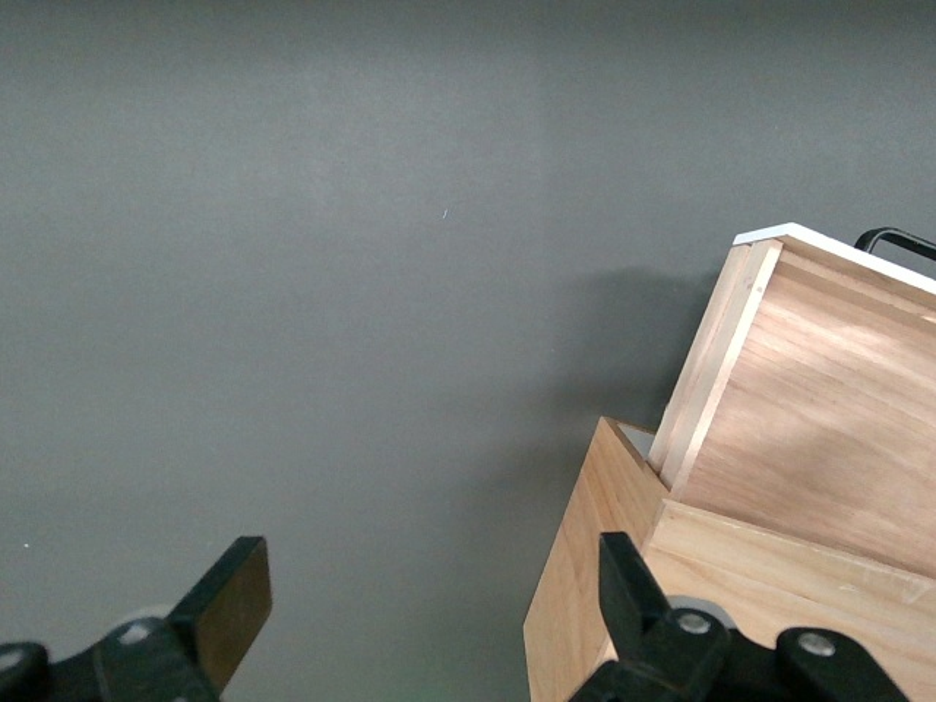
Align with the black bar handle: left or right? right
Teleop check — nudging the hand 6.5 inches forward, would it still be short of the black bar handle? yes
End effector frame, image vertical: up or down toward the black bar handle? up
